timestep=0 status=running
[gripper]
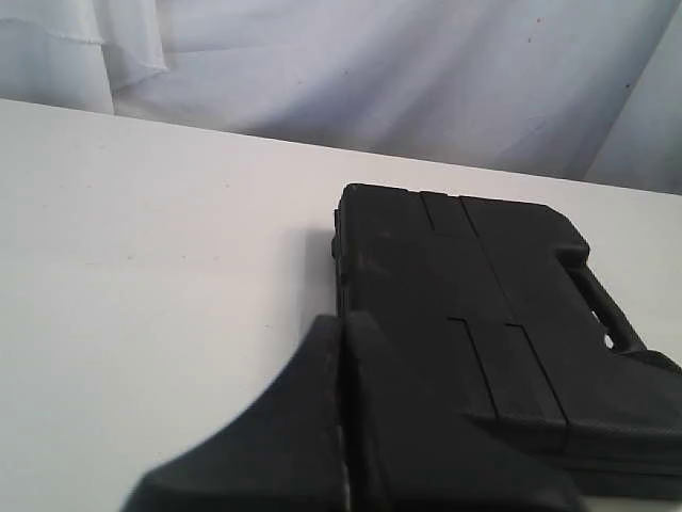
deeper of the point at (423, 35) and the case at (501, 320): point at (423, 35)
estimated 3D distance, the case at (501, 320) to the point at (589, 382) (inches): 2.4
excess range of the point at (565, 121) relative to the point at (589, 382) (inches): 21.6
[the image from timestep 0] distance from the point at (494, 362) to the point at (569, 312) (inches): 3.4
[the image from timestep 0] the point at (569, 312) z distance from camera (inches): 14.1
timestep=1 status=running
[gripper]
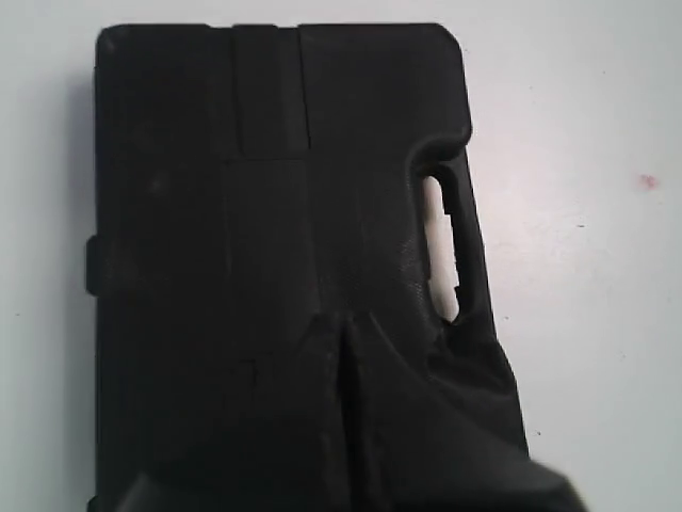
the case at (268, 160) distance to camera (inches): 11.2
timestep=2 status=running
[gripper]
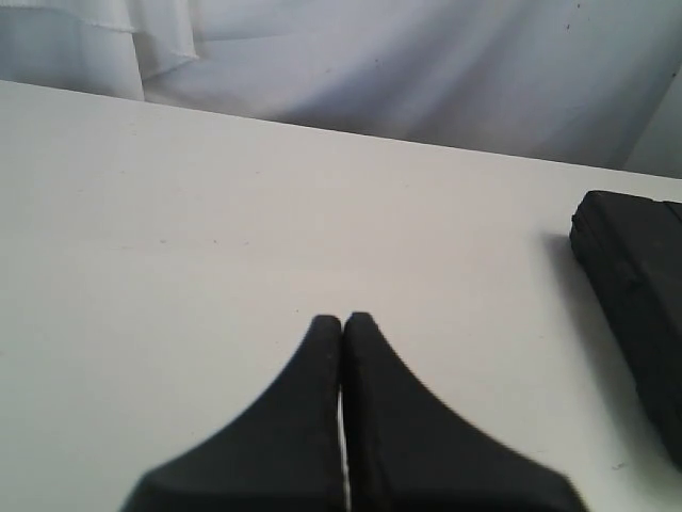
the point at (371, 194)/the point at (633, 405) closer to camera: point at (633, 405)
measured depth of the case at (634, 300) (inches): 15.0
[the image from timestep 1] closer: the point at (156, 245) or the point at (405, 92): point at (156, 245)
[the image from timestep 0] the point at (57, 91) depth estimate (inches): 30.5
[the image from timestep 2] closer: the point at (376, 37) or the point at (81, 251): point at (81, 251)
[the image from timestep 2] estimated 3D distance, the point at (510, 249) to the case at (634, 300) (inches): 5.2
